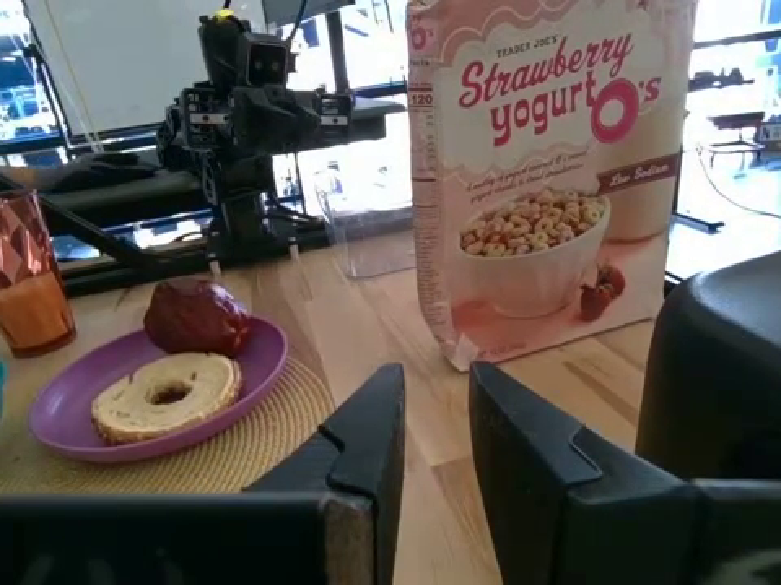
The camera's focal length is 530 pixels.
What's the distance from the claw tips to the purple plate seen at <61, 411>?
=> 15.6 in
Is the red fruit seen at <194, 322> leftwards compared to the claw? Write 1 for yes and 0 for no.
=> 1
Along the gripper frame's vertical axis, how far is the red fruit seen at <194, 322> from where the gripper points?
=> down by 4.7 in
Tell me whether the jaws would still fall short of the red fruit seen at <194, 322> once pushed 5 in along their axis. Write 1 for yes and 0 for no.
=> 1
